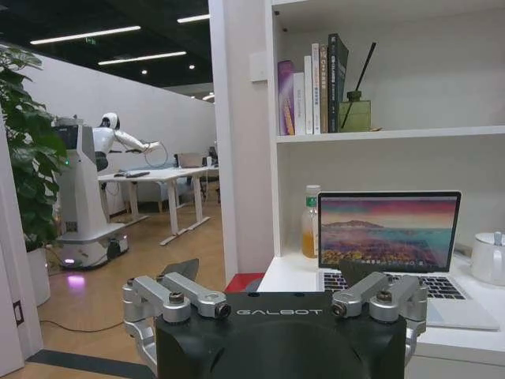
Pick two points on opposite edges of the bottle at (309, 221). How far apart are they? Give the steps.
Actual size: about 20.6 cm
Edge pixels: (309, 257), (311, 185)
Size in pixels = sqrt((311 - 309)^2 + (257 - 185)^2) = 72 px
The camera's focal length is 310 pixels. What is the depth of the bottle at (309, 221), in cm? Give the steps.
Distance from the camera = focal length * actual size / size in pixels = 310 * 20.6 / 72 = 88.7 cm
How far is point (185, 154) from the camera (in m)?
4.791
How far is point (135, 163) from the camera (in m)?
4.711
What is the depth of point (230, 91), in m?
1.095
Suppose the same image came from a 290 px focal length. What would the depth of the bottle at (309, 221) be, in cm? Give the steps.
Distance from the camera = focal length * actual size / size in pixels = 290 * 20.6 / 72 = 83.0 cm
